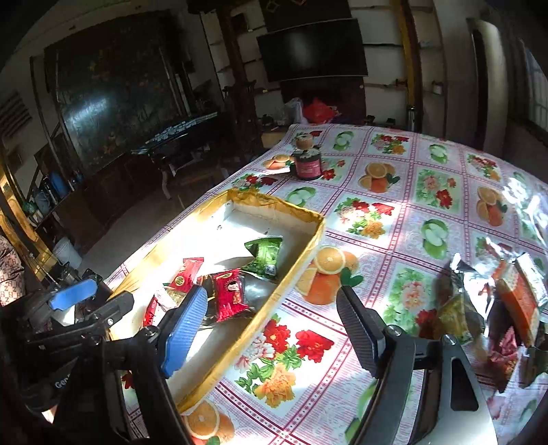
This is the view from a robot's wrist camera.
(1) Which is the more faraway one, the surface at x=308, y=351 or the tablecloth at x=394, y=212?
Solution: the tablecloth at x=394, y=212
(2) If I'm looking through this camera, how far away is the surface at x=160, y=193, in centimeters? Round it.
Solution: approx. 239 cm
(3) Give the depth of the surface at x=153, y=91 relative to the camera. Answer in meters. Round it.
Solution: approx. 2.20 m
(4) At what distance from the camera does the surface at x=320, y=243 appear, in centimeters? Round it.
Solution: approx. 27 cm
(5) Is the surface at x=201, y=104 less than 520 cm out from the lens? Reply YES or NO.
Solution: YES
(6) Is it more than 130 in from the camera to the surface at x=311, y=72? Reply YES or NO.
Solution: NO
